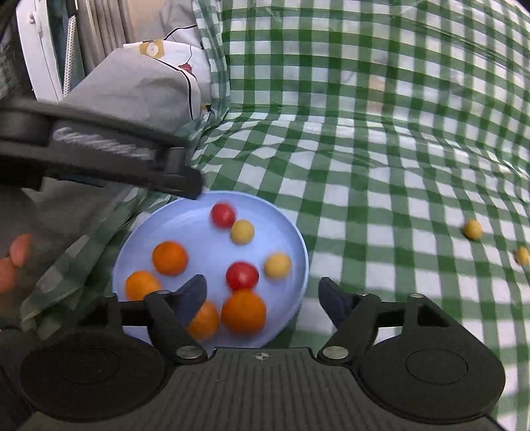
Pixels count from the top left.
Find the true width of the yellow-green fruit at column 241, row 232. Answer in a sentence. It measures about 0.024 m.
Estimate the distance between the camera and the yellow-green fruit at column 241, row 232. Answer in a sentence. The camera is 0.256 m from the yellow-green fruit at column 241, row 232.
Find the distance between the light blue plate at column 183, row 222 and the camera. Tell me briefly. Roughly 0.279 m from the viewpoint.
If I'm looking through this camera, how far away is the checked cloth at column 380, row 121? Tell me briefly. Roughly 0.435 m.
